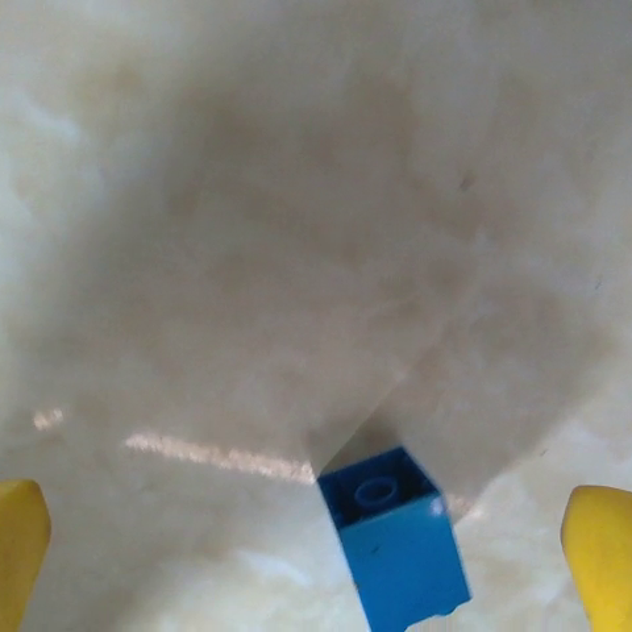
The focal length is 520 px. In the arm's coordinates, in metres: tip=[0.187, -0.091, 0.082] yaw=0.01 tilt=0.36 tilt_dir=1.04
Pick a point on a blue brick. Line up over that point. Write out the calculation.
Blue brick: pixel (386, 507)
Going straight down, the gripper lands at: (261, 395)
Gap right in the image ~ 0.033 m
Gap up in the image ~ -0.027 m
Image right, in the arm's axes = (cos(yaw), sin(yaw)) = (cos(0.01), sin(0.01)) = (1.000, 0.010)
Image up, in the arm's axes = (-sin(yaw), cos(yaw)) = (-0.010, 1.000)
Move = gap right * image right + gap up * image up = 0.033 * (1.000, 0.010) + (-0.027) * (-0.010, 1.000) = (0.033, -0.027) m
Goal = tip + move = (0.187, -0.091) + (0.033, -0.027) = (0.220, -0.118) m
Distance to move = sqrt(0.033**2 + (-0.027)**2) = 0.043 m
Lined up to begin with (within 0.02 m)? 0.043 >= 0.02, so no
